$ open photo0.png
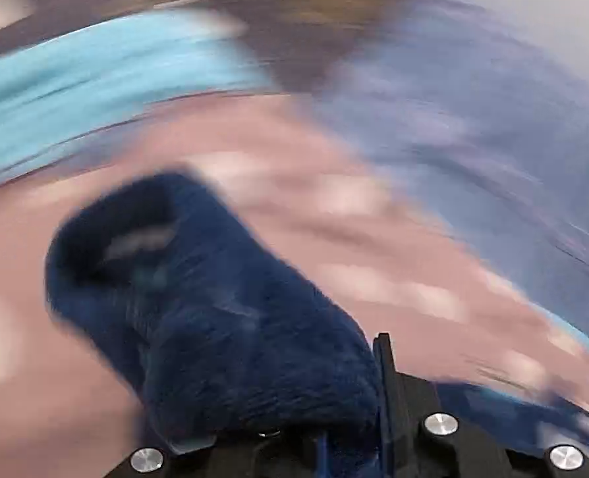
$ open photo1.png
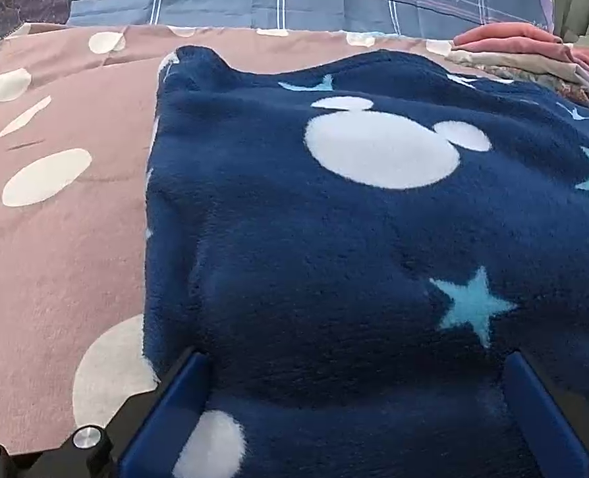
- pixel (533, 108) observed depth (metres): 0.212
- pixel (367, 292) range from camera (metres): 0.109
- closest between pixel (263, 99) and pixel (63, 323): pixel (63, 323)
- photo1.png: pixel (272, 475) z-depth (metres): 0.085
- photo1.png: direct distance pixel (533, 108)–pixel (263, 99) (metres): 0.164
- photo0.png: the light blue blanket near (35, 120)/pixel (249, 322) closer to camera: pixel (249, 322)
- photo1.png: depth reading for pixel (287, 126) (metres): 0.173
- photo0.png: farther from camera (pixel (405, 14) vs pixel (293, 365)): pixel (405, 14)
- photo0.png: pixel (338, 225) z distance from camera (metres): 0.514
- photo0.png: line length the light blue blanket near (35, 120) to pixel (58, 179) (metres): 0.079
